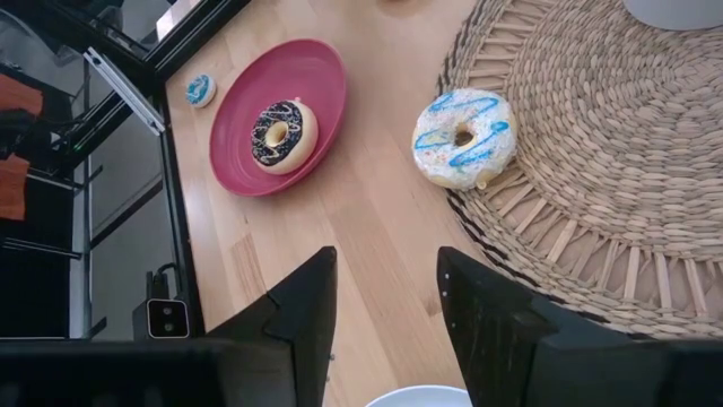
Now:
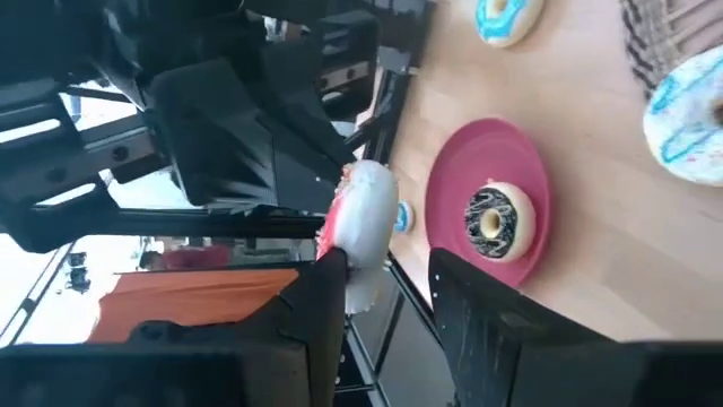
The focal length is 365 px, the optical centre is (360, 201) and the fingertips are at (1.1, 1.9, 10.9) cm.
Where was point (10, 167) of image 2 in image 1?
out of view
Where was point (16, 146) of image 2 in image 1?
out of view
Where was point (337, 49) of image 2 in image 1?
out of view
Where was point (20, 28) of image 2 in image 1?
out of view
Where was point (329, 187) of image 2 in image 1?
out of view
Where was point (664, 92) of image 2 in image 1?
[443, 100]
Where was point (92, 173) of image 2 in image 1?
out of view
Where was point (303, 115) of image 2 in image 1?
out of view
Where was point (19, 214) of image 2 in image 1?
out of view
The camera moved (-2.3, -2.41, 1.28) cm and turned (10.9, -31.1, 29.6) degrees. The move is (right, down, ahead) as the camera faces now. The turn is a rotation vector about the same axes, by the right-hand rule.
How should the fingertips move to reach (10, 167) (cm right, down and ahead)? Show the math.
In image 1: out of view, so can't triangulate
Depth by eye ≈ 11.9 cm
Right of the camera ≈ -11.6 cm
Down from the camera ≈ -1.1 cm
From the fingertips = (right, down, depth) − fingertips = (-11.6, -1.1, 11.9) − (1.1, 1.9, 10.9) = (-12.7, -3.0, 1.0) cm
Between the fingers? no
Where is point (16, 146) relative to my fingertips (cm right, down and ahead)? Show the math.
In image 1: out of view, so can't triangulate
Depth by eye ≈ 12.2 cm
Right of the camera ≈ -11.7 cm
Down from the camera ≈ -1.9 cm
From the fingertips = (right, down, depth) − fingertips = (-11.7, -1.9, 12.2) − (1.1, 1.9, 10.9) = (-12.8, -3.8, 1.3) cm
Between the fingers? no
